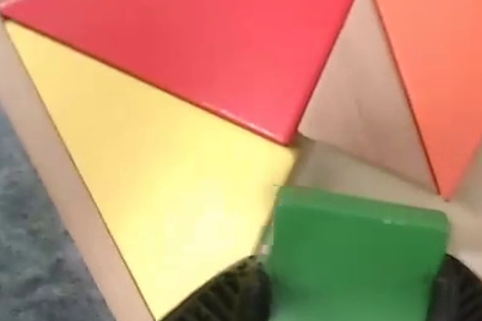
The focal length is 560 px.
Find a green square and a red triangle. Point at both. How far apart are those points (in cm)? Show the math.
Green square: pixel (352, 262), depth ≈ 11.3 cm
Red triangle: pixel (222, 9), depth ≈ 11.7 cm
Difference in the image plane ≈ 5.9 cm
Depth difference = 11.7 - 11.3 = 0.4 cm
Total distance = √(difference in the image plane² + depth difference²) = √(5.9² + 0.4²) = 5.9 cm
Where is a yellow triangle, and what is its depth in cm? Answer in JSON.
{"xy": [183, 183], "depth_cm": 13.1}
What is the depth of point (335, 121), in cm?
12.2
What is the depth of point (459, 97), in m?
0.12
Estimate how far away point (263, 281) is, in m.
0.11
